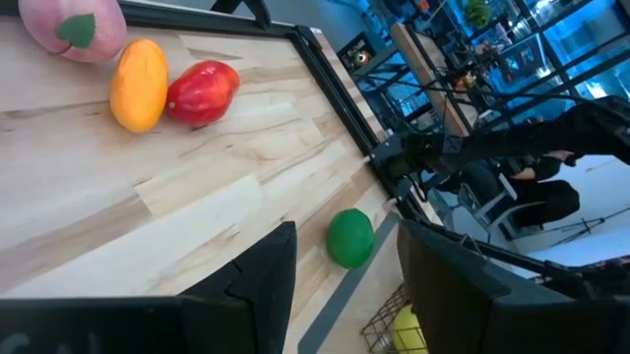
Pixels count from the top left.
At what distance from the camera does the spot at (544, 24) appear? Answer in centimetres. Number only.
361.9
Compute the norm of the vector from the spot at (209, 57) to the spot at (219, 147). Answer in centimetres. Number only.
15.9
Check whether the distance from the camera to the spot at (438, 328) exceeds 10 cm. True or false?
false
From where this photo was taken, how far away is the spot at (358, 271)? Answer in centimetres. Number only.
50.3
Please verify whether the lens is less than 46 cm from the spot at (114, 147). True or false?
true
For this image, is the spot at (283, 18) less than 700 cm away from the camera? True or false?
true
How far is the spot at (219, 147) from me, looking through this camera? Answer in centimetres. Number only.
40.7
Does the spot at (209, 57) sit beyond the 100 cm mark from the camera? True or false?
false
